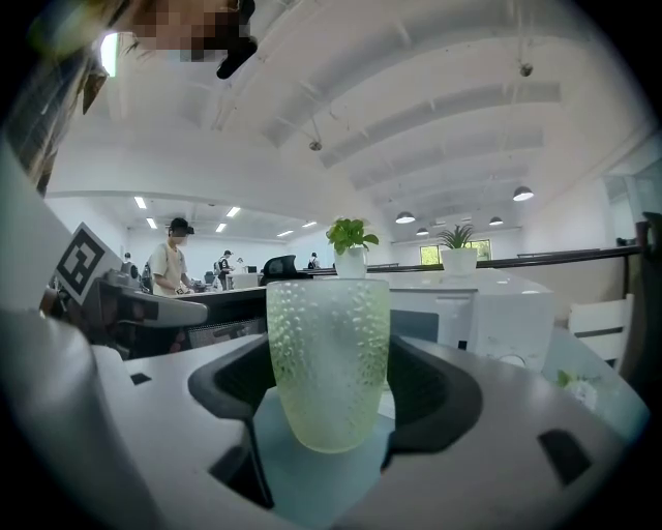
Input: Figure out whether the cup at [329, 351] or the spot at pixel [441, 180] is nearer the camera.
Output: the cup at [329, 351]
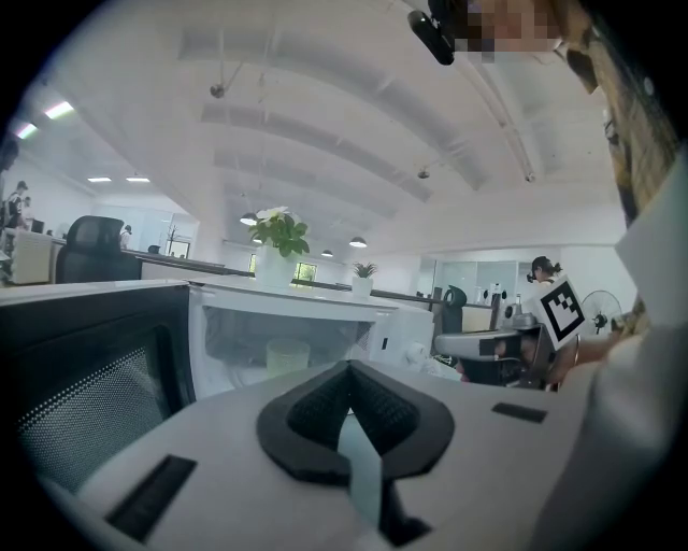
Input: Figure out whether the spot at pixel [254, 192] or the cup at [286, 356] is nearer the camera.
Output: the cup at [286, 356]
